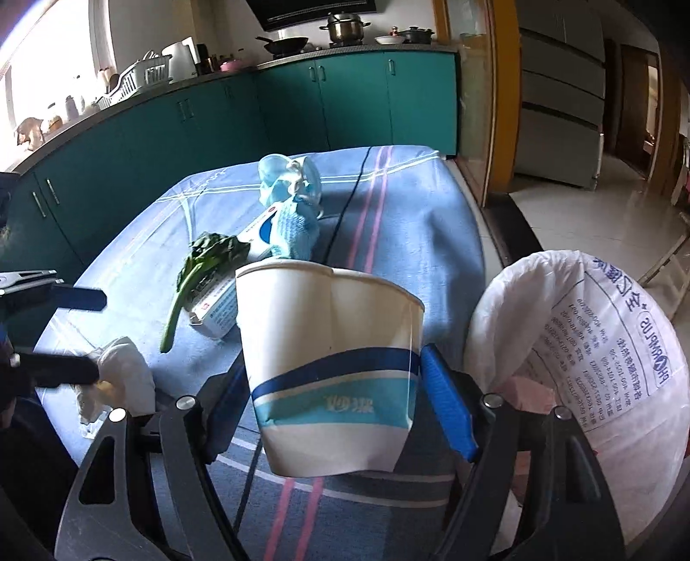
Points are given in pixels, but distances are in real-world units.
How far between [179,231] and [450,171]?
336mm

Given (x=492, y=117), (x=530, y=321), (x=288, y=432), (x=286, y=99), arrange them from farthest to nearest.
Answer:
(x=286, y=99) → (x=492, y=117) → (x=530, y=321) → (x=288, y=432)

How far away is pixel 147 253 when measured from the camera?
0.28 m

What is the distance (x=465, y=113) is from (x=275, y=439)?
5.436ft

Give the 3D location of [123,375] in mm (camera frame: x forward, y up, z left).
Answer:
(112, -57, 131)

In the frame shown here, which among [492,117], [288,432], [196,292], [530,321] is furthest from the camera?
[492,117]

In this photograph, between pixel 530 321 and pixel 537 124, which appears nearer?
pixel 530 321

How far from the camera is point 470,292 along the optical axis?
17.6 cm

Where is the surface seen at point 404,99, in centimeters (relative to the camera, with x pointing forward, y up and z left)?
(131.1, 109.3, -38.2)

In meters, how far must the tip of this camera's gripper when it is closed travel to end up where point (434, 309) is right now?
0.07

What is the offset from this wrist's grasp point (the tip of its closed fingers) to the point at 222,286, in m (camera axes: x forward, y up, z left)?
(0.039, 0.032, 0.082)

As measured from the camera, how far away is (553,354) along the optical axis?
24.6cm

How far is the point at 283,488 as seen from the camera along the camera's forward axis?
97 millimetres

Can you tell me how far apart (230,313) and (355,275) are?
0.362ft

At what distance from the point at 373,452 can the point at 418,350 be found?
0.155 feet

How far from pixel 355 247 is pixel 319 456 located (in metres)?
0.17

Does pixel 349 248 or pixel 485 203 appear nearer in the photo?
pixel 349 248

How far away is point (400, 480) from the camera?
0.308ft

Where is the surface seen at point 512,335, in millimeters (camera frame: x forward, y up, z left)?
(211, -52, -162)

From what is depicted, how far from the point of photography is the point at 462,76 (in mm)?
1063

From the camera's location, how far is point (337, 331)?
0.09 metres

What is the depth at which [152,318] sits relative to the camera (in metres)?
0.19

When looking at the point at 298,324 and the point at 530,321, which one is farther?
the point at 530,321

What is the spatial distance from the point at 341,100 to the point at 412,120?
1.492ft

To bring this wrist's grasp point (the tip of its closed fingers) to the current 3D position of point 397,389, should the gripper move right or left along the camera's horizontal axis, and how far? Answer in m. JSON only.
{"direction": "right", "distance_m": 0.019}

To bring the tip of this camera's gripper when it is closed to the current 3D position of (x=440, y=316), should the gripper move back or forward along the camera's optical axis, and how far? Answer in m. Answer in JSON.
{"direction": "forward", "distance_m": 0.024}

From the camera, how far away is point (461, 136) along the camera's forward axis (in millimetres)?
1343
